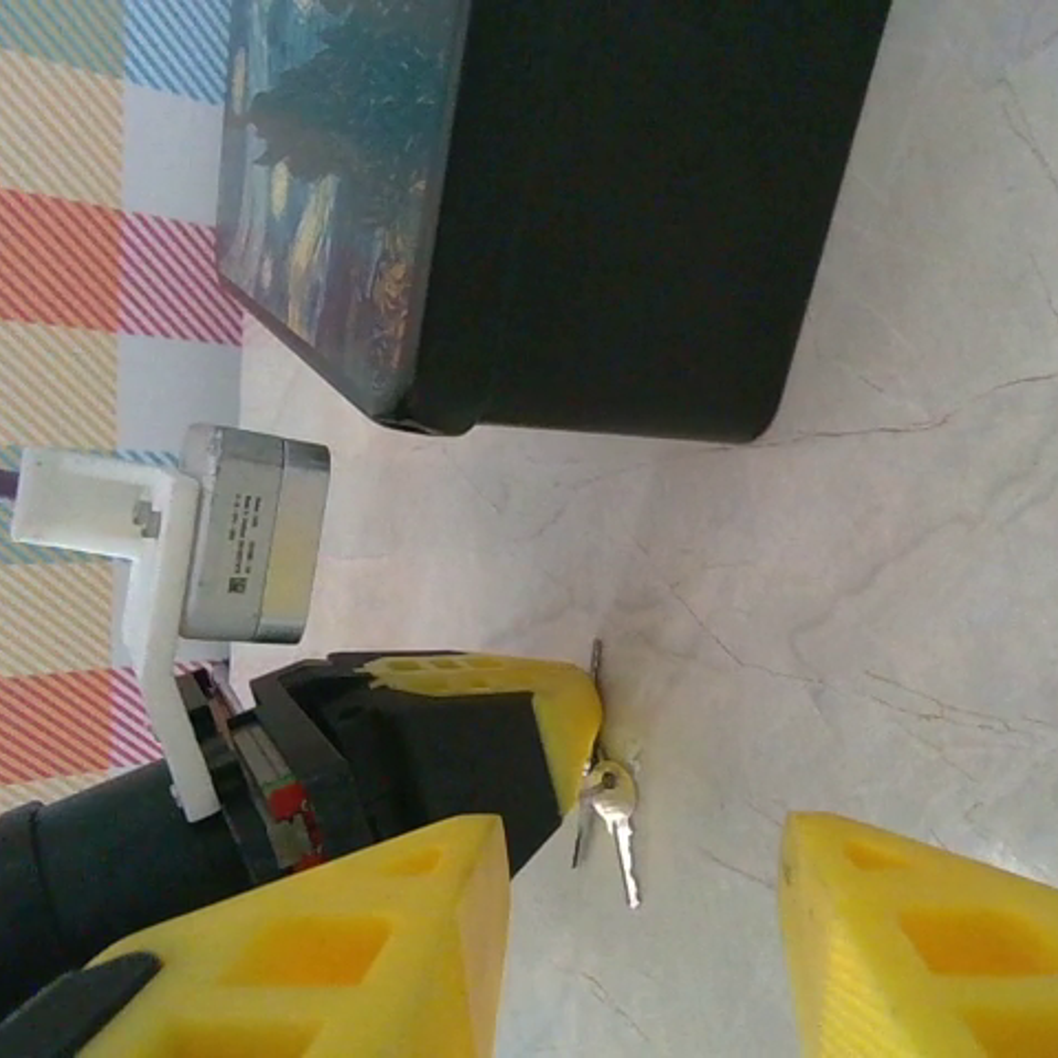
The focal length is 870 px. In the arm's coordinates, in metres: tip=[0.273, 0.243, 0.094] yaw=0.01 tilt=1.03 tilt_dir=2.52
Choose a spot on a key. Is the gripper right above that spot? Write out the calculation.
Key: pixel (609, 792)
Spot straight below the gripper: (1045, 760)
Offset right in the picture ≈ -0.126 m
Offset up in the picture ≈ -0.027 m
Picture right, in the arm's axes = (cos(yaw), sin(yaw)) = (cos(0.01), sin(0.01)) = (1.000, 0.010)
Picture up, in the arm's axes = (-sin(yaw), cos(yaw)) = (-0.010, 1.000)
Move = offset right × picture right + offset up × picture up = -0.126 × (1.000, 0.010) + (-0.027) × (-0.010, 1.000) = (-0.126, -0.028) m
New position = tip + move = (0.273, 0.243) + (-0.126, -0.028) = (0.147, 0.215) m
Length of the move = √((-0.126)² + (-0.028)²) = 0.129 m
Lined up (within 0.02 m)? 0.129 ≥ 0.02, so no
